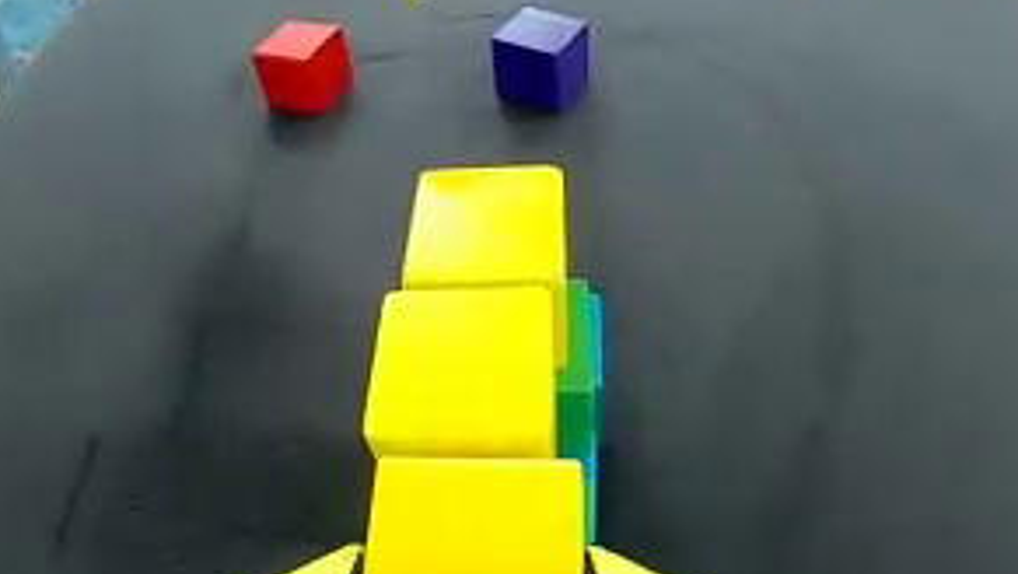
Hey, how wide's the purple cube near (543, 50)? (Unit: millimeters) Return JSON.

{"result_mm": 39}

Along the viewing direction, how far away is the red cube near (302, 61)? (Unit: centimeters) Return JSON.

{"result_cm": 29.9}

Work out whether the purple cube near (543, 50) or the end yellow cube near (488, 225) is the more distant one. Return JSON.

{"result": "purple cube"}

